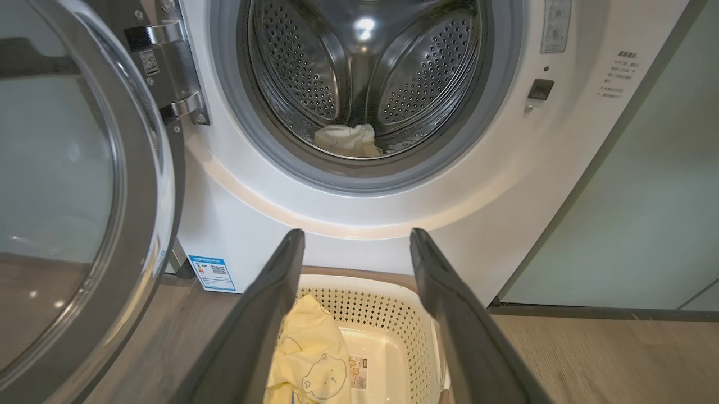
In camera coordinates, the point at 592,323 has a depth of 63.1 cm.
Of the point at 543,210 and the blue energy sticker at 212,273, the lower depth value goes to the point at 543,210.
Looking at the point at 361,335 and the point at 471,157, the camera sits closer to the point at 471,157.
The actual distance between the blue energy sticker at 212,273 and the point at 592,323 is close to 86.1 cm.
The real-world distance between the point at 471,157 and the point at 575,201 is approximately 16.7 cm.
